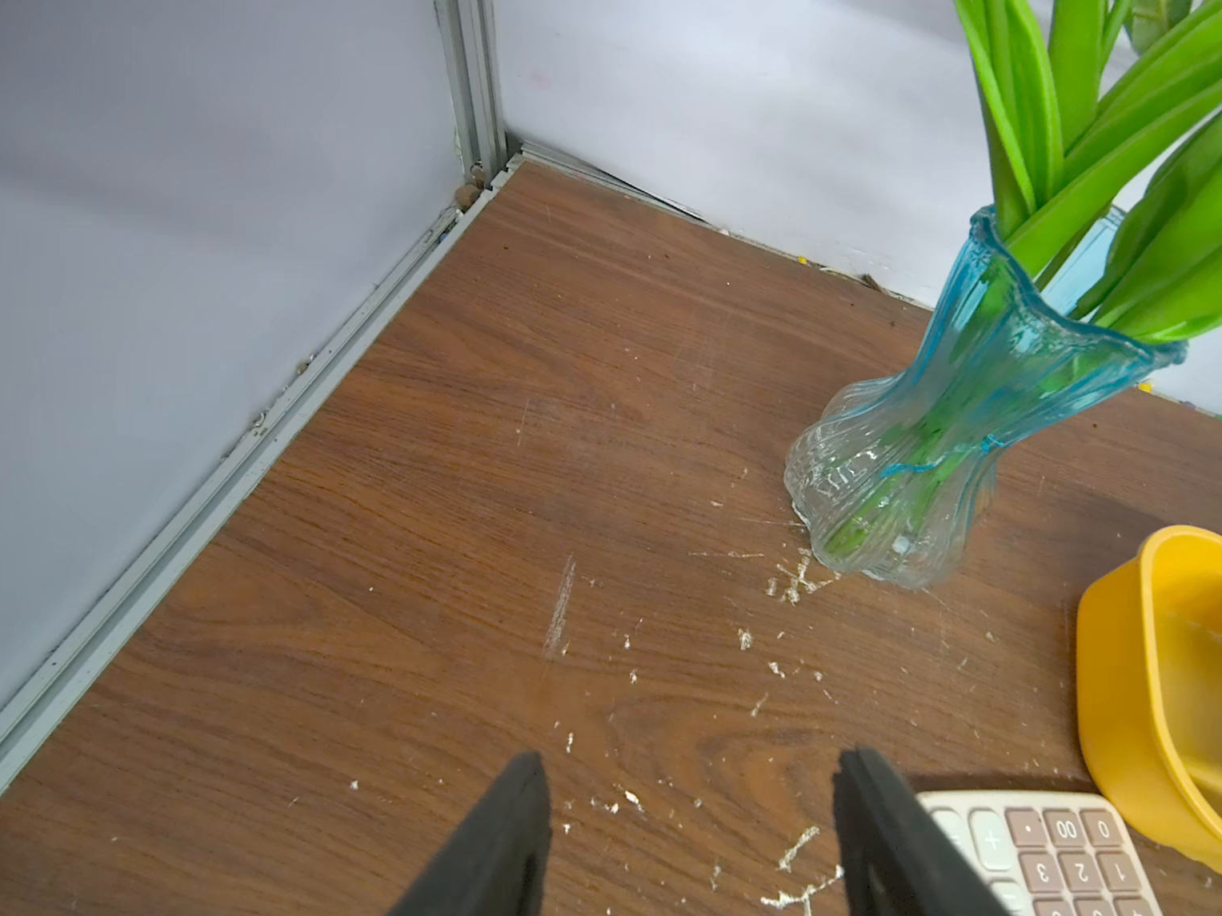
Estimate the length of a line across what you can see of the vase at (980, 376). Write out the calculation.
Physical size ≈ 18.4 cm
Edge pixels: (810, 533), (1105, 262)
Size in the image = √((1105 − 810)² + (533 − 262)²) = 401 px
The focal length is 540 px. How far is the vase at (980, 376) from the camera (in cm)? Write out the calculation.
Distance from the camera = focal length × physical size ÷ size in the image = 540 × 18.4 ÷ 401 = 24.8 cm
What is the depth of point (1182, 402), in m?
0.478
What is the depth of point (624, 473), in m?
0.341
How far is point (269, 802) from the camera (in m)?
0.234
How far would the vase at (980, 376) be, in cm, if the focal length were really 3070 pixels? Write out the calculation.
Distance from the camera = focal length × physical size ÷ size in the image = 3070 × 18.4 ÷ 401 = 140.9 cm
